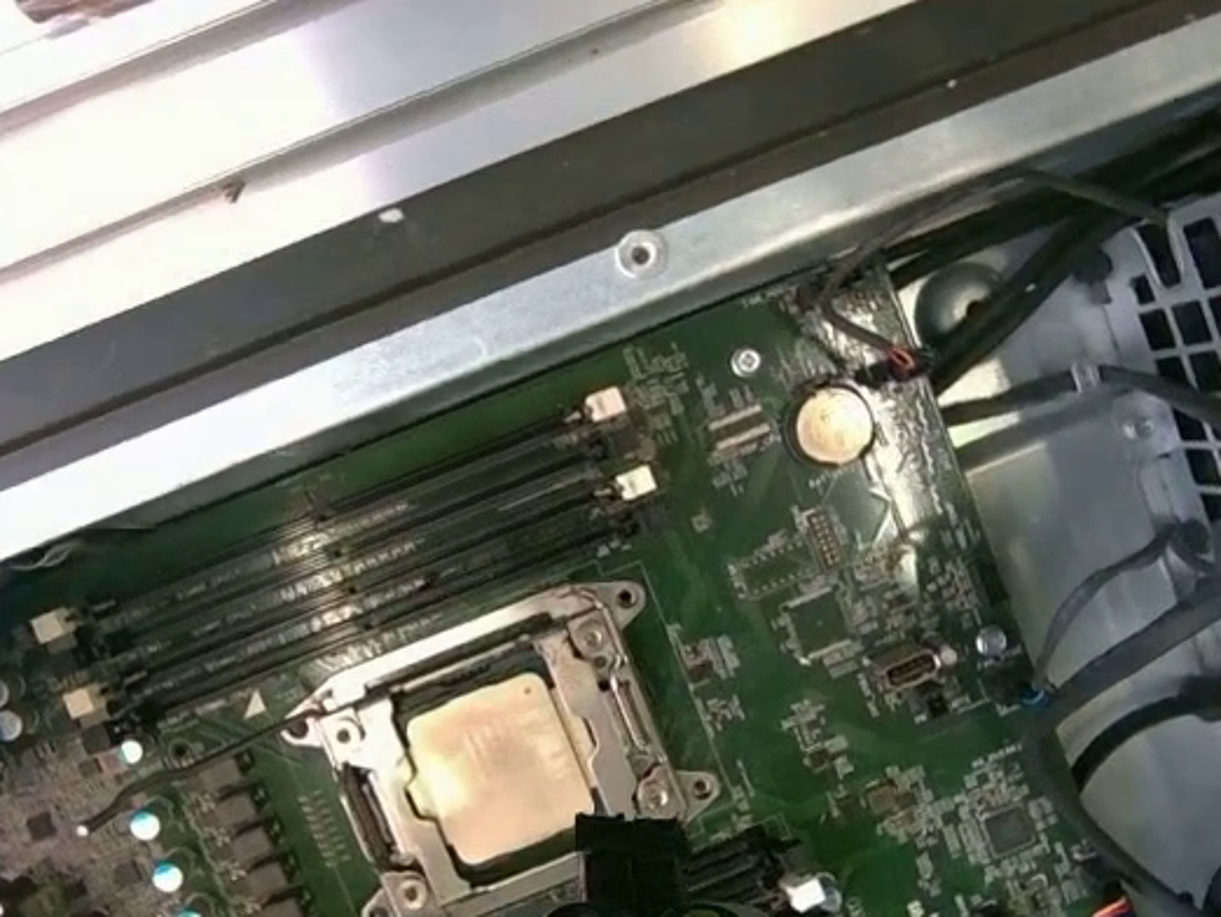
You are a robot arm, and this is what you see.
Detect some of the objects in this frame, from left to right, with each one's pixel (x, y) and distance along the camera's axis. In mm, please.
- black cable: [160, 780]; 248 mm
- black RAM slot: [256, 555]; 245 mm
- black RAM slot: [543, 560]; 247 mm
- black RAM slot: [548, 426]; 243 mm

